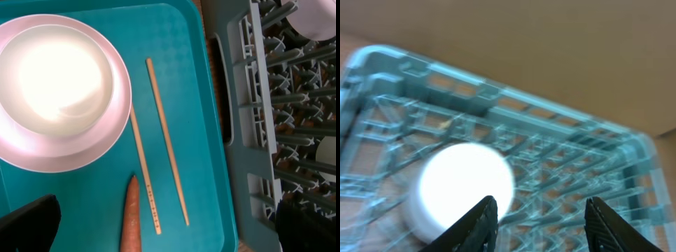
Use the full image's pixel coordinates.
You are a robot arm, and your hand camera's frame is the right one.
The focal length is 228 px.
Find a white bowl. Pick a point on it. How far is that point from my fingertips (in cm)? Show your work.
Where the fingertips would meet: at (540, 208), depth ~ 9.5 cm
White bowl: at (464, 186), depth ~ 23.7 cm
Forward = object depth - fingertip depth = 23.7 - 9.5 = 14.2 cm
Right of the fingertips ~ -7.9 cm
Down from the fingertips ~ 2.9 cm
Total distance = sqrt(forward**2 + right**2 + down**2) = sqrt(14.2**2 + (-7.9)**2 + 2.9**2) = 16.5 cm
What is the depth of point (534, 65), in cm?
41.3
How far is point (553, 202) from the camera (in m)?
0.371
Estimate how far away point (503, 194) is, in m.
0.255
